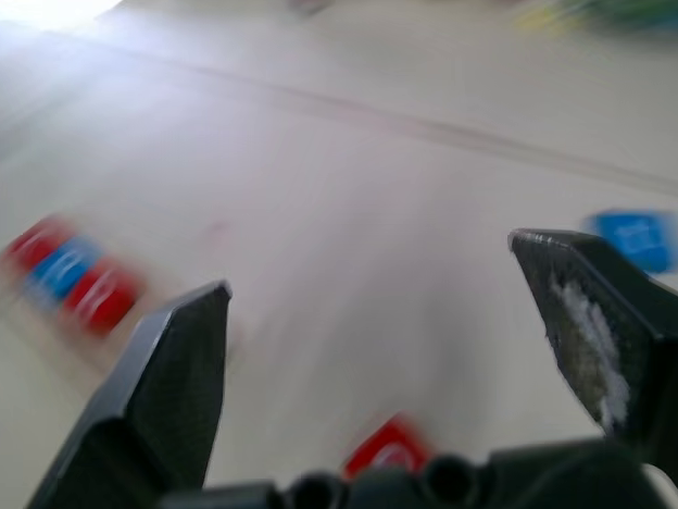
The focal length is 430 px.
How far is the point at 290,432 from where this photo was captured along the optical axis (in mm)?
164

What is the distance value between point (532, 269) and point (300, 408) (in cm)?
11.2

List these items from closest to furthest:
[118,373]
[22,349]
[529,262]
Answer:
[118,373]
[529,262]
[22,349]

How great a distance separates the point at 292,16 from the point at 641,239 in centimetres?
32.4

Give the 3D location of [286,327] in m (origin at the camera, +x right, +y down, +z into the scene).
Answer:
(-0.024, 0.033, 0.194)

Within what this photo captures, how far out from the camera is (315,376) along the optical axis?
17.9 centimetres

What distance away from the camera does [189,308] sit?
81 mm

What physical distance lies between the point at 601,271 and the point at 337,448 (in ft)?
0.402

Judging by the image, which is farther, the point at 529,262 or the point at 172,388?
the point at 529,262

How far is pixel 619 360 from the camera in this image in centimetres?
6.4

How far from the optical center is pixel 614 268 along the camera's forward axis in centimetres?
7.0

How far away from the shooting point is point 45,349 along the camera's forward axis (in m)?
0.185

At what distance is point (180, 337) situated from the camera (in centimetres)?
7.5

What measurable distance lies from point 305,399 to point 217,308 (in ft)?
0.300

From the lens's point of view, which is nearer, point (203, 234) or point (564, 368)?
point (564, 368)

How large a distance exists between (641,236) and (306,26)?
30.0 centimetres

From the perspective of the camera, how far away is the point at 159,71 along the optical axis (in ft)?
1.107

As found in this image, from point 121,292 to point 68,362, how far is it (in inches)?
1.44

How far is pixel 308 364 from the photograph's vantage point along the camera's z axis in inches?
7.20

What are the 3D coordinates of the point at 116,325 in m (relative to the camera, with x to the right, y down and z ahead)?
(-0.100, 0.032, 0.190)

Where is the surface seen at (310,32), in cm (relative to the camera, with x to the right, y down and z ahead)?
(-2.4, -18.8, 35.9)

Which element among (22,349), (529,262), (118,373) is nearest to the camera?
(118,373)

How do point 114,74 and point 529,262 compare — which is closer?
point 529,262
